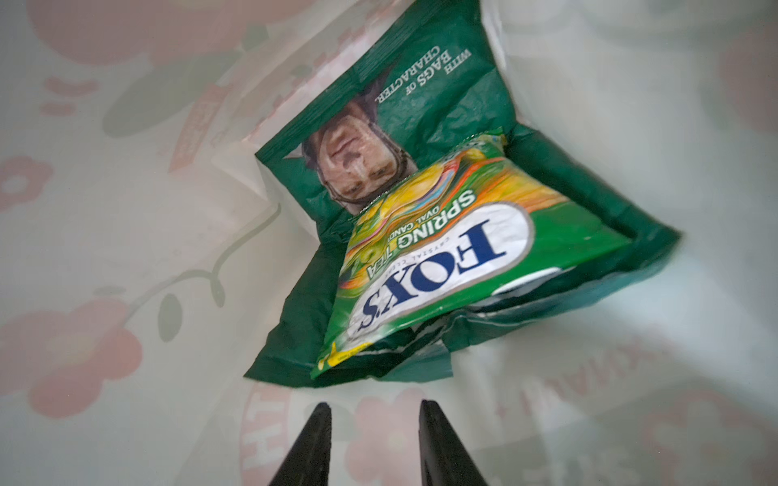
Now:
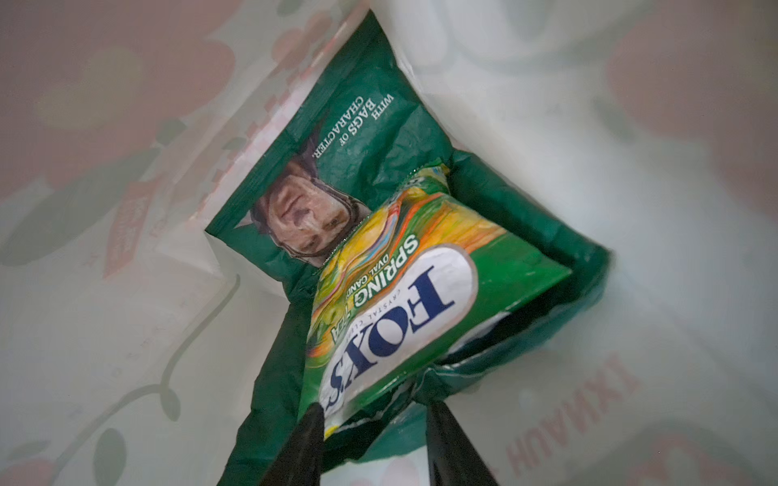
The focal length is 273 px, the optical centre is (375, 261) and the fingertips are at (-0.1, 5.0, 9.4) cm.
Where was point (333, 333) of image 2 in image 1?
[369, 270]
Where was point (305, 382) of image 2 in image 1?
[335, 308]
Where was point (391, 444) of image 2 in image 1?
[412, 371]
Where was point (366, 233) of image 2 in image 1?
[415, 185]
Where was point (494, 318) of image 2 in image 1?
[545, 271]
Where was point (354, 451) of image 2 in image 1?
[375, 372]
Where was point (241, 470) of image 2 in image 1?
[269, 365]
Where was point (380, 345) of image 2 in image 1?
[423, 282]
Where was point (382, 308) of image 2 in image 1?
[428, 251]
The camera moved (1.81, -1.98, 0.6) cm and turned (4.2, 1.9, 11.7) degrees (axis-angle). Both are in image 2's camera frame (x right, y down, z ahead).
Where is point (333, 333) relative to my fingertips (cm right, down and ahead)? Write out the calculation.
Match in image 1: (369, 270)
Lens distortion: small, but non-square pixels can throw off triangulation
Depth ≈ 15.4 cm
Right of the camera ≈ -2.4 cm
Down from the camera ≈ 3.8 cm
Offset = (right, down, depth) - fingertips = (-2.4, 3.8, 15.4) - (-0.1, 5.0, 9.4) = (-2.3, -1.2, 6.0) cm
Between the fingers? no
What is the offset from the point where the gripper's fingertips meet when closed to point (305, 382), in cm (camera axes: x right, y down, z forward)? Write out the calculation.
Match in image 1: (335, 308)
Lens distortion: small, but non-square pixels can throw off triangulation
Depth ≈ 15.3 cm
Right of the camera ≈ -3.9 cm
Down from the camera ≈ 6.3 cm
Offset = (right, down, depth) - fingertips = (-3.9, 6.3, 15.3) - (-0.1, 5.0, 9.4) = (-3.8, 1.3, 5.9) cm
Between the fingers? no
